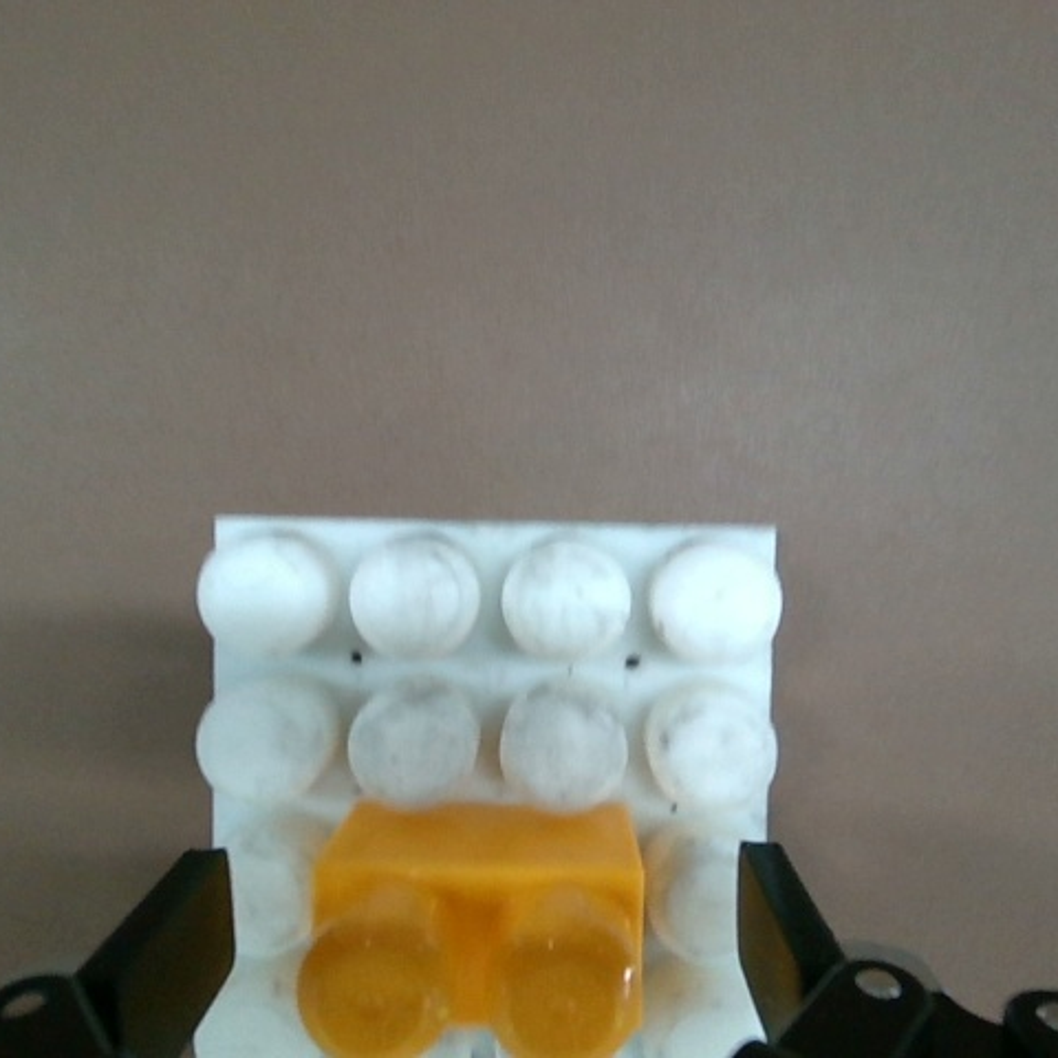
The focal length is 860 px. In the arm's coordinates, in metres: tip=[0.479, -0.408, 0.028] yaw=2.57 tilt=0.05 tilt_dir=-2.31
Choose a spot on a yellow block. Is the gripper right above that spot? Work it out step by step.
Yellow block: pixel (481, 929)
Spot straight below the gripper: (488, 861)
Error right in the picture ≈ 0.000 m
Error up in the picture ≈ -0.007 m
Picture right, in the arm's axes = (cos(yaw), sin(yaw)) = (cos(2.57), sin(2.57)) = (-0.841, 0.541)
Picture up, in the arm's axes = (-sin(yaw), cos(yaw)) = (-0.541, -0.841)
Move = error right × picture right + error up × picture up = 0.000 × (-0.841, 0.541) + (-0.007) × (-0.541, -0.841) = (0.004, 0.006) m
Goal = tip + move = (0.479, -0.408) + (0.004, 0.006) = (0.483, -0.402) m
Length of the move = √(0.004² + 0.006²) = 0.007 m
Lined up (within 0.02 m)? 0.007 < 0.02, so yes
